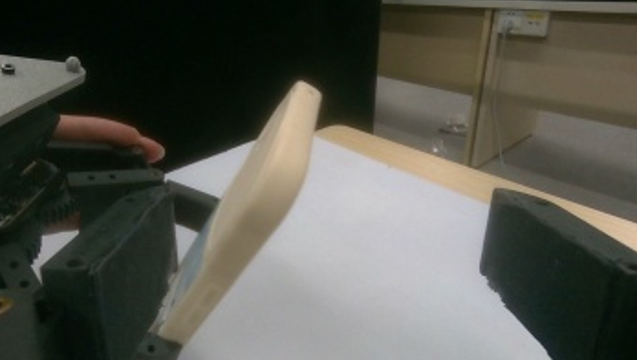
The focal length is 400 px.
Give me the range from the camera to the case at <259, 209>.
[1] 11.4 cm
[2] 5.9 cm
1
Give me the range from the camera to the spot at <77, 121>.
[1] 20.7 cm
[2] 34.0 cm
1
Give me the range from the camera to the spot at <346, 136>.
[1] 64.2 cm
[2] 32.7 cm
1
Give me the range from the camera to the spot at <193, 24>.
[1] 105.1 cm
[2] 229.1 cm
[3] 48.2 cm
1
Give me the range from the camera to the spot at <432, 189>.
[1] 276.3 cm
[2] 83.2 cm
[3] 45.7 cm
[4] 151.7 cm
3
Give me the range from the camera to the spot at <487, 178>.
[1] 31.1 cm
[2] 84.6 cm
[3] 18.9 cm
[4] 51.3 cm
4
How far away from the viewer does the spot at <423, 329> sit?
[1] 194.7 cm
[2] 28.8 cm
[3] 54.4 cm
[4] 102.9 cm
2
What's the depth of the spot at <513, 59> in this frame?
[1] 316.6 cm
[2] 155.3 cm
2
